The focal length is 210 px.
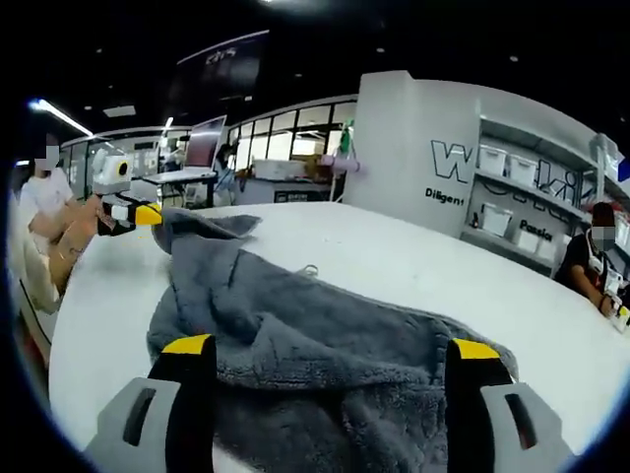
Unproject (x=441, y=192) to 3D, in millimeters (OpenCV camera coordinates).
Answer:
(1407, -662, 2211)

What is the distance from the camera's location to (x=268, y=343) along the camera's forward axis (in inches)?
5.72

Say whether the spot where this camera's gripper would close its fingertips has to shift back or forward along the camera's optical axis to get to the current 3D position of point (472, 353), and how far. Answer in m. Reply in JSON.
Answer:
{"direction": "back", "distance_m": 0.058}

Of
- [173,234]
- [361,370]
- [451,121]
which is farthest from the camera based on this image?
[451,121]

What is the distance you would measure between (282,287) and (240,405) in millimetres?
179

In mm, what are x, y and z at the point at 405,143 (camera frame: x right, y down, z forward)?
(1013, -1328, 2309)

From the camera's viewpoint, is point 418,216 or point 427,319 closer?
point 427,319

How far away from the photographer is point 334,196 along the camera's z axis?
115.55 inches

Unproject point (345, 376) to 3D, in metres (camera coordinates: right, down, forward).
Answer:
(0.014, 0.092, 0.128)

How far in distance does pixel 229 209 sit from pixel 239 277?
1.823 feet

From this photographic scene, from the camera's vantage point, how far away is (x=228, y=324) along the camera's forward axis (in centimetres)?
18.4

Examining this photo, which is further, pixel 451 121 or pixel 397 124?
pixel 397 124

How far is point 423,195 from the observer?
7.738 feet

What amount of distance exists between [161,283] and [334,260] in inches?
12.44

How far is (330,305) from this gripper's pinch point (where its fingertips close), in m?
0.130

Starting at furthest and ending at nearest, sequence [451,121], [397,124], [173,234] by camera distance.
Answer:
[397,124] → [451,121] → [173,234]

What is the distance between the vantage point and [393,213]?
8.606ft

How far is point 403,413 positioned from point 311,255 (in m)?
0.339

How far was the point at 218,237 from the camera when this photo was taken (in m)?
0.349

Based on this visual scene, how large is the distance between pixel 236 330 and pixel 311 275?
17.6 centimetres

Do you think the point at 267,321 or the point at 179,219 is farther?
the point at 179,219

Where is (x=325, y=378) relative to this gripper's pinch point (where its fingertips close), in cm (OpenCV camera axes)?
(-1.2, 3.6, -0.3)

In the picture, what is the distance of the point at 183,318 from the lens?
0.165 metres

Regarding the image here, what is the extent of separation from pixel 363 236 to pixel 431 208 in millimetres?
2134

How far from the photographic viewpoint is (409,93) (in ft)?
6.703

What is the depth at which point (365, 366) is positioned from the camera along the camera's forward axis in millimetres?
139

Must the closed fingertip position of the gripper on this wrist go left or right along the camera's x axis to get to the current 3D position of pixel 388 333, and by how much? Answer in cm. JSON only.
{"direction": "right", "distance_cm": 5.9}
